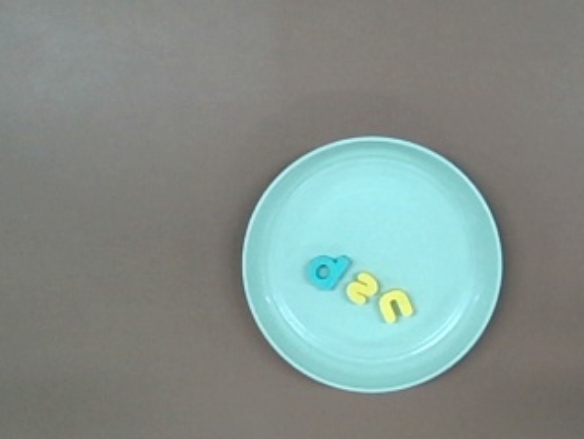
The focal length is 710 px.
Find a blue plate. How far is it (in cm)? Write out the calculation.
Location: (382, 204)
Edges: (243, 265), (502, 265)
Span in the image = 502 - 243 = 259 px
Actual span ~ 19.9 cm
Depth = focal length * actual span / span in the image = 710 * 19.9 / 259 = 54.6 cm
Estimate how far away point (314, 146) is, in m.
0.558
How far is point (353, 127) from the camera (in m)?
0.555
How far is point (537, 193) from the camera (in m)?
0.559
